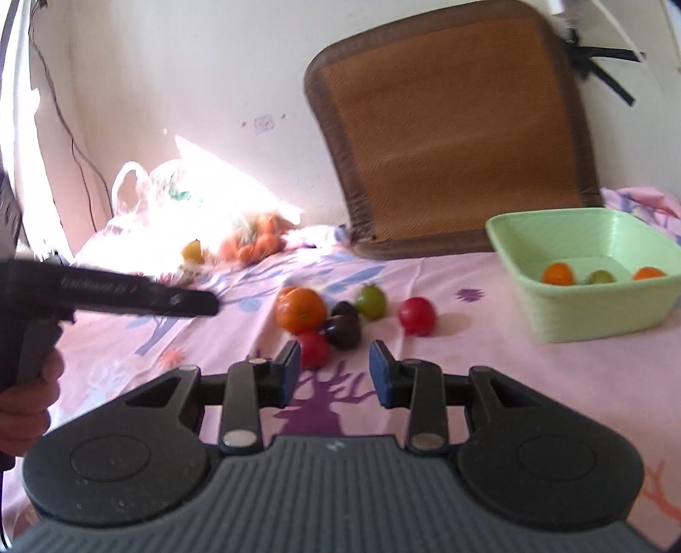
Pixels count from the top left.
To bring the light green tub at 592,238 over to the brown woven cushion at 450,116, does the robot need to move it down or up in the image?
up
Pretend the robot grabs the light green tub at 592,238 and brings it to the brown woven cushion at 450,116. Does the gripper carry it left or right in the frame?
left
The brown woven cushion at 450,116 doesn't move, so does the red tomato at 417,315 have to travel farther from the camera or closer to the camera to get to it?
farther
left or right: which way does the light green tub at 592,238 go to reach the red tomato at 417,315?
left
